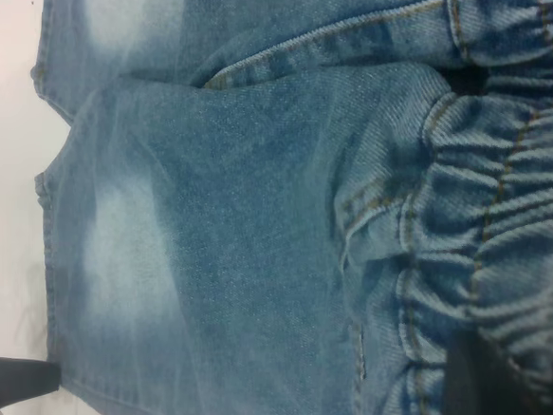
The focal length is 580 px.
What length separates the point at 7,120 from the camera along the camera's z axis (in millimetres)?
621

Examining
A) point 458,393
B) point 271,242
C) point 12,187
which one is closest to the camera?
point 458,393

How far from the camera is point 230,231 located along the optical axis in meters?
0.291

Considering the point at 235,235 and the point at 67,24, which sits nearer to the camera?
the point at 235,235

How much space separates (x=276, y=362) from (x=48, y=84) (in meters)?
0.353

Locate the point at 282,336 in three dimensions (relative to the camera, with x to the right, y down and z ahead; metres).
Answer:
(0.003, 0.059, 0.264)

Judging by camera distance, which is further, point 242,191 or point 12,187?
point 12,187

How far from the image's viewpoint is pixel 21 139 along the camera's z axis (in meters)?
0.581

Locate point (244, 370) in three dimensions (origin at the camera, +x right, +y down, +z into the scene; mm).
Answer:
(-16, 81, 287)

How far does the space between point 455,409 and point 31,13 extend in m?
0.581

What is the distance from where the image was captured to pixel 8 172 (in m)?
0.616

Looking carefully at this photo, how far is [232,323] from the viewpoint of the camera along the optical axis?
29.2 centimetres

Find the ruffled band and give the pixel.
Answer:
(493,248)

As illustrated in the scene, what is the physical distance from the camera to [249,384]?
283 millimetres

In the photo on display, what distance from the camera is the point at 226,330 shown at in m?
0.297

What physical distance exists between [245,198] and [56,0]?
0.296 m

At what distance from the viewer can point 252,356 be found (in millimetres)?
281
